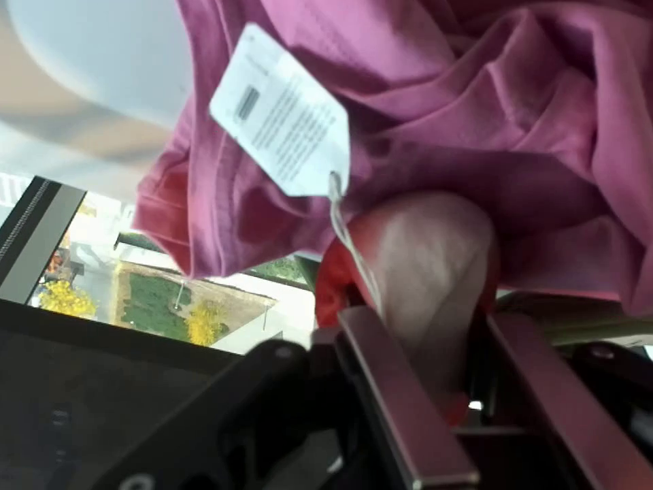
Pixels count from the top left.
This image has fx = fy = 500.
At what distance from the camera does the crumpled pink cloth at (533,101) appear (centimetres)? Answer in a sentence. The camera depth at the crumpled pink cloth at (533,101) is 12.7 centimetres.
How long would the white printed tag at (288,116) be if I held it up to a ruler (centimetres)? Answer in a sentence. Measured along its longest side, the white printed tag at (288,116) is about 4.9 centimetres.
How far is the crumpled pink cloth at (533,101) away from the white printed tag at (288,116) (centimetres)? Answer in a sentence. The distance from the crumpled pink cloth at (533,101) to the white printed tag at (288,116) is 6.5 centimetres.
